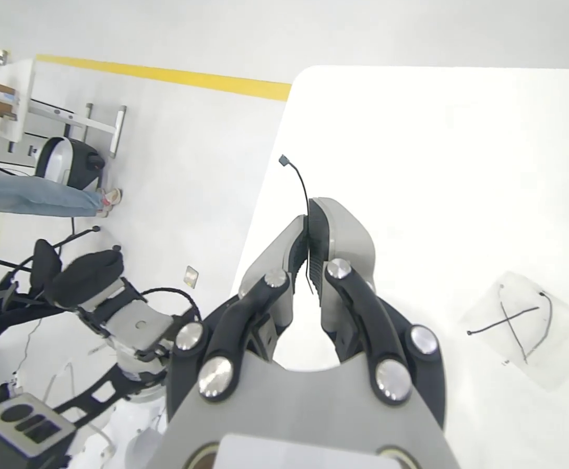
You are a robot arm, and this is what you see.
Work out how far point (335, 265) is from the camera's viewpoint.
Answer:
about 3.5 in
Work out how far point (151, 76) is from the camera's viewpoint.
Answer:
about 78.9 in
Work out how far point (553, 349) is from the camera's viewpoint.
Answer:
about 10.6 in
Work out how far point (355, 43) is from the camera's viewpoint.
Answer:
about 41.0 in
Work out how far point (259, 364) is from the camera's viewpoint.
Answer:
about 2.6 in
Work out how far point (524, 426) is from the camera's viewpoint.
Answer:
about 11.4 in
